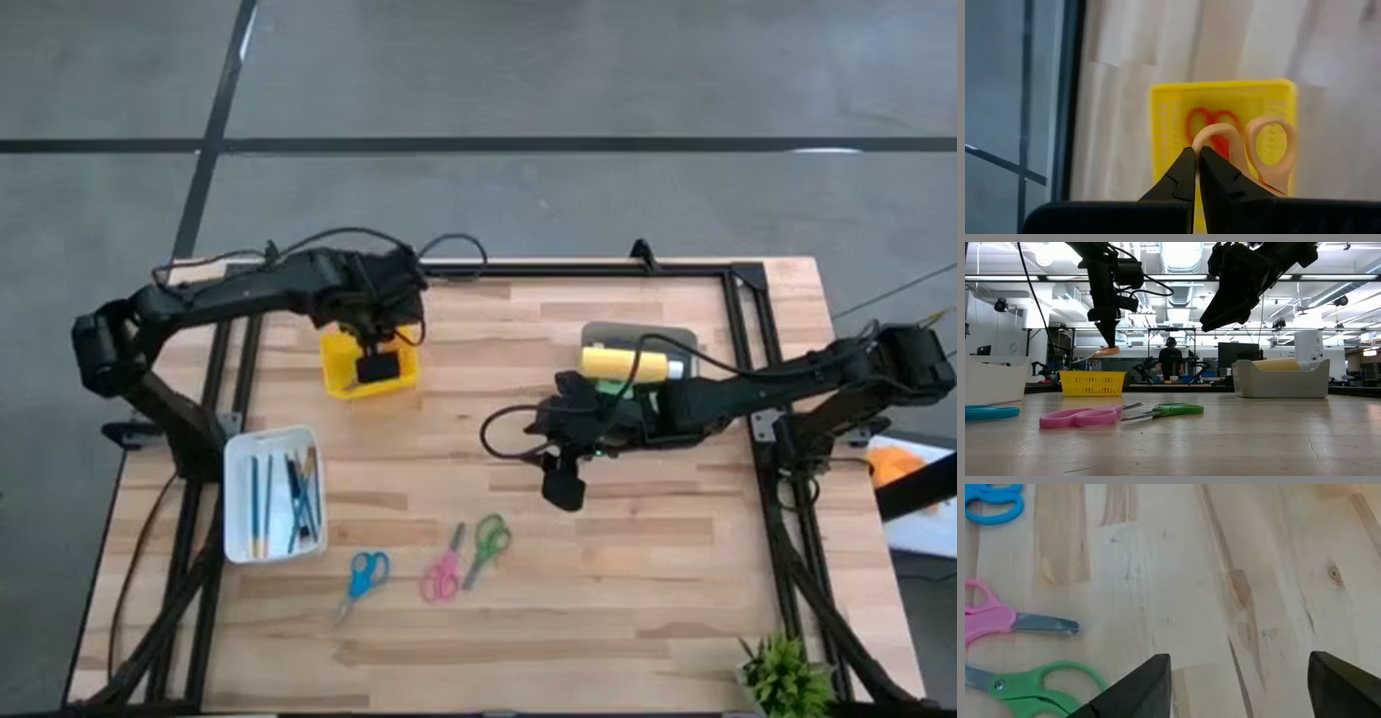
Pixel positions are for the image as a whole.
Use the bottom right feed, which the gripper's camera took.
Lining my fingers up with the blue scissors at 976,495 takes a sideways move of 20.8 cm left.
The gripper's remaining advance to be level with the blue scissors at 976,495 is 23.2 cm.
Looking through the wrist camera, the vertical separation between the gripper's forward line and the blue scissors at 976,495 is 3.4 cm up.
